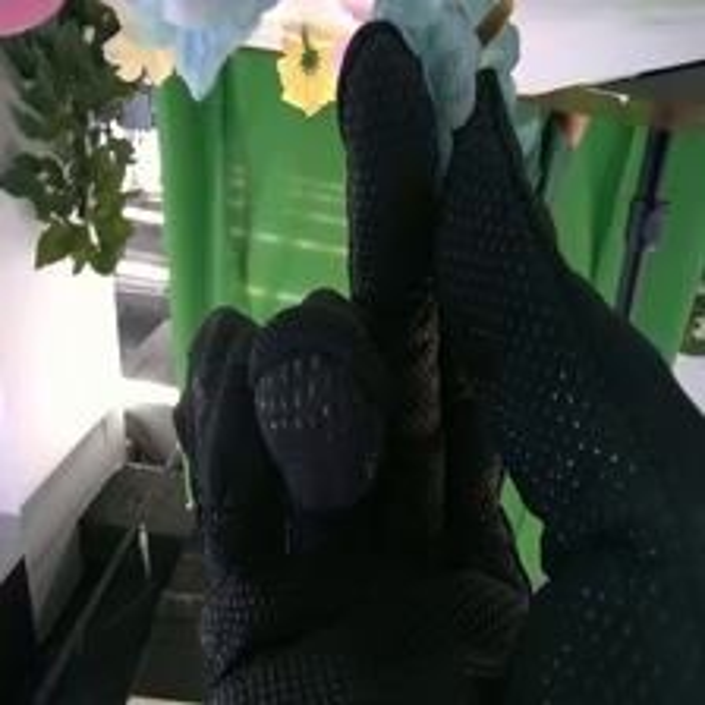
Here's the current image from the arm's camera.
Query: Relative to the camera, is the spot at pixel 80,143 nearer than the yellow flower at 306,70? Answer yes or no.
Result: no
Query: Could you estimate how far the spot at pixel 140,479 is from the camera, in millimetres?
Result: 2885 millimetres
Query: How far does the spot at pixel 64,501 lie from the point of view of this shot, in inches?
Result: 99.1 inches
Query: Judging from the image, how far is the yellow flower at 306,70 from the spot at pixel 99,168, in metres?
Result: 2.846 metres
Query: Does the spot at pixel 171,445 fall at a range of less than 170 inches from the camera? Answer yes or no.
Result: yes
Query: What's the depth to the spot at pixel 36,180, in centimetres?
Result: 222.0 centimetres
